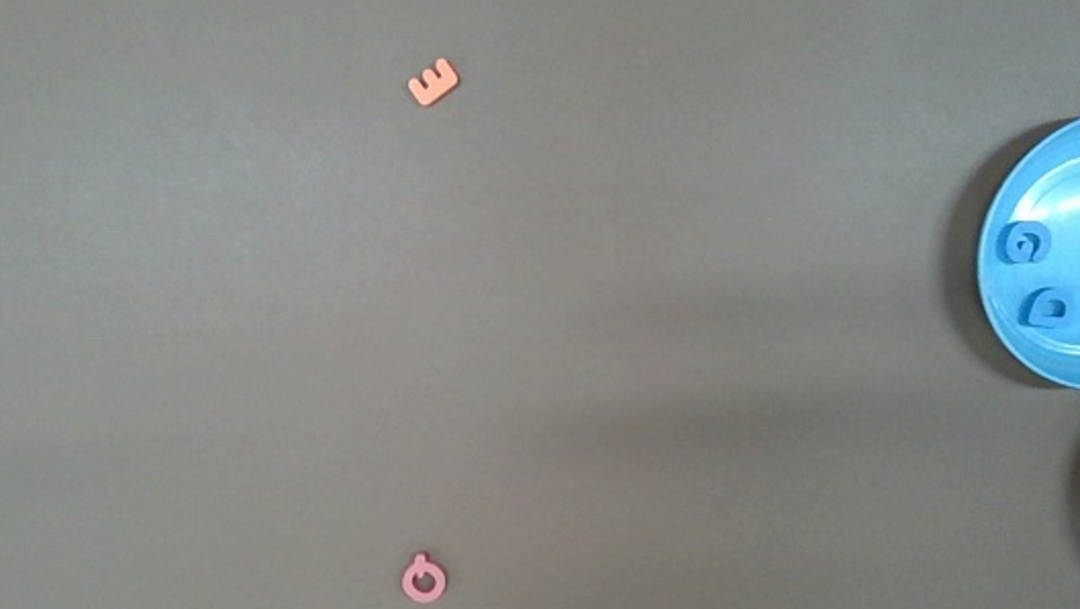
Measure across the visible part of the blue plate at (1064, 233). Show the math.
True size ~ 18.3 cm
Edges: (1063, 127), (1063, 385)
Size in pixels = 385 - 127 = 258 px
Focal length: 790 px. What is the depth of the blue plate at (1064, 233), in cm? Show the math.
Depth = focal length * true size / size in pixels = 790 * 18.3 / 258 = 56.0 cm
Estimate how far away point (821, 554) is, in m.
0.614
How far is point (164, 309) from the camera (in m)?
0.583
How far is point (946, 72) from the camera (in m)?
0.562
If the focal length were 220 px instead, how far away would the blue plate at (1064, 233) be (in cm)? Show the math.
Depth = focal length * true size / size in pixels = 220 * 18.3 / 258 = 15.6 cm
